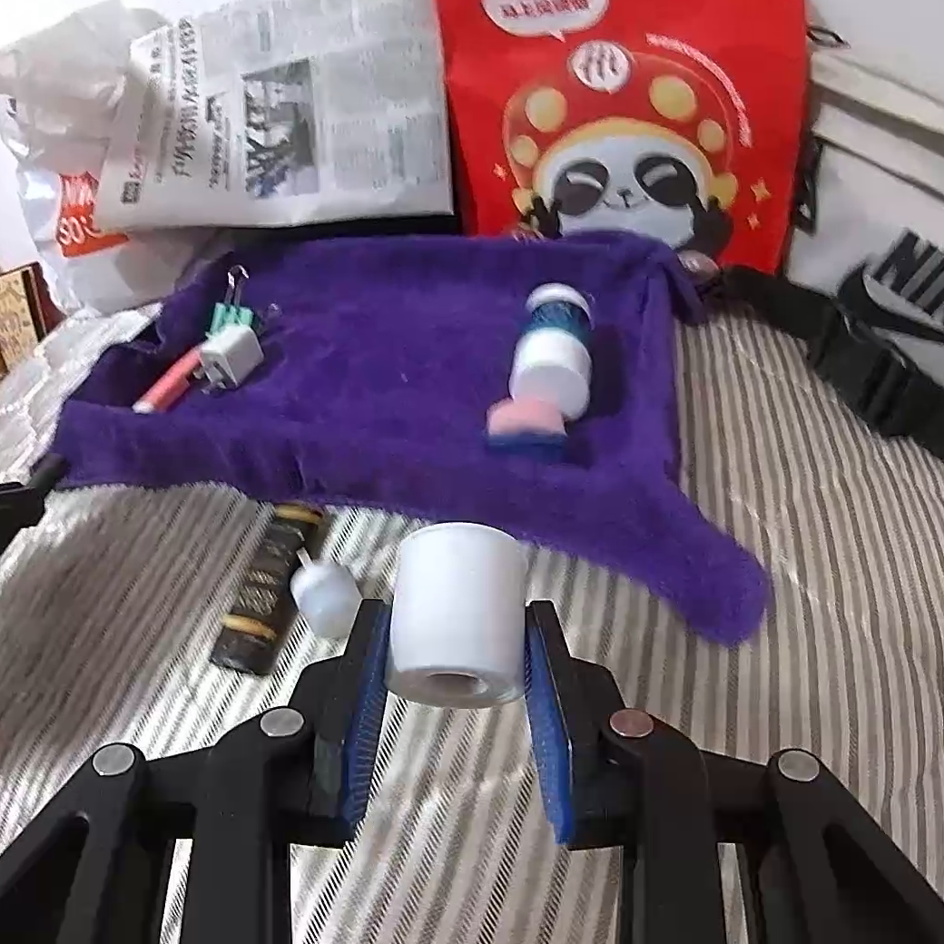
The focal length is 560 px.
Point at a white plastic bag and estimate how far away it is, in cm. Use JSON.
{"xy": [54, 89], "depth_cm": 25.9}
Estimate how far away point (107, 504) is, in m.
0.267
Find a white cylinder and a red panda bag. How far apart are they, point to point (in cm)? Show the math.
White cylinder: pixel (457, 625), depth: about 10.2 cm
Red panda bag: pixel (628, 44), depth: about 24.7 cm
Gap in the image plane: about 30.2 cm
Depth gap = 24.7 - 10.2 = 14.5 cm
Total distance = sqrt(gap in the image plane^2 + depth gap^2) = sqrt(30.2^2 + 14.5^2) = 33.5 cm
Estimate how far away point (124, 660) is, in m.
0.198
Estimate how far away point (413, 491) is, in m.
0.217
